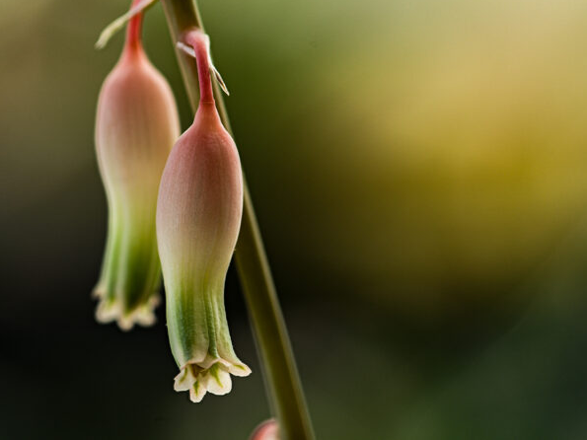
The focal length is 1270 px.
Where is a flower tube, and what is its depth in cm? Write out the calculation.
Pixel: (199, 242)
Endpoints: (199, 33), (199, 400)
Size in the image = 400 - 33 = 367 px
True size ≈ 2.4 cm
Depth = focal length * true size / size in the image = 1270 * 2.4 / 367 = 8.3 cm
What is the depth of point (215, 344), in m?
0.085
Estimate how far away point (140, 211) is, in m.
0.099
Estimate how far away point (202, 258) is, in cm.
8.4
